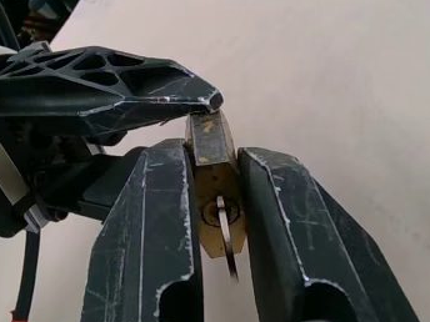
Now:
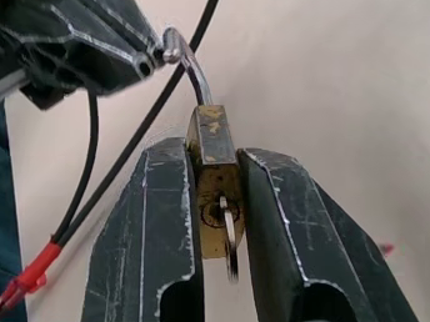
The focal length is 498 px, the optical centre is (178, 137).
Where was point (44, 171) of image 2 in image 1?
[5, 292]
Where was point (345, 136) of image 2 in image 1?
hidden
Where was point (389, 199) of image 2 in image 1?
hidden
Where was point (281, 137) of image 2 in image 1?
hidden
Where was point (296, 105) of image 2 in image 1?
hidden
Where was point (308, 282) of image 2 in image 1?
on the gripper
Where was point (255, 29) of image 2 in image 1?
hidden
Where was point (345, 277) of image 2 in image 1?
on the gripper
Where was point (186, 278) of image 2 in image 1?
on the gripper
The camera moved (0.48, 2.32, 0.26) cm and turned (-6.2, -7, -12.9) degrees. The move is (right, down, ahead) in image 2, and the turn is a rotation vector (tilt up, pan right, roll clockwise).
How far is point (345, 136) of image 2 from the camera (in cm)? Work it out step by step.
Match in image 1: hidden, so can't triangulate
Depth by eye ≈ 21.2 cm
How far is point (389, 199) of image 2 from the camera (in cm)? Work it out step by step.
Match in image 1: hidden, so can't triangulate
Depth by eye ≈ 18.0 cm
